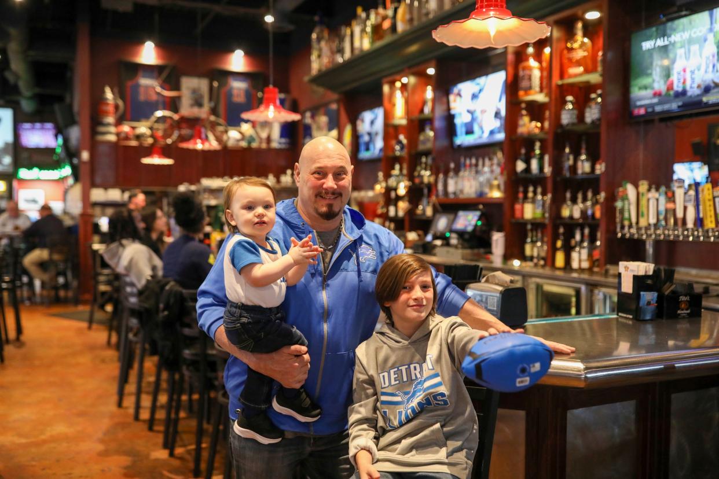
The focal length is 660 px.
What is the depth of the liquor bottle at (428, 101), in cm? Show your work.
Endpoints: (430, 85), (426, 115)
Physical size ≈ 30.8 cm
Apparent size = √((430 − 426)² + (115 − 85)²) = 30 px
Depth = focal length × physical size / apparent size = 660 × 30.8 / 30 = 677.6 cm
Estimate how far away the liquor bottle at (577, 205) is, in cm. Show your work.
Endpoints: (579, 190), (576, 219)
Physical size ≈ 21.9 cm
Apparent size = √((579 − 576)² + (219 − 190)²) = 29 px
Depth = focal length × physical size / apparent size = 660 × 21.9 / 29 = 498.4 cm
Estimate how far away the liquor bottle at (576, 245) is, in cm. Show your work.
Endpoints: (576, 226), (574, 269)
Physical size ≈ 31.8 cm
Apparent size = √((576 − 574)² + (269 − 226)²) = 43 px
Depth = focal length × physical size / apparent size = 660 × 31.8 / 43 = 488.1 cm
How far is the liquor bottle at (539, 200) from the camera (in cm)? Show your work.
Endpoints: (539, 185), (539, 219)
Physical size ≈ 27.1 cm
Apparent size = 219 − 185 = 34 px
Depth = focal length × physical size / apparent size = 660 × 27.1 / 34 = 526.1 cm
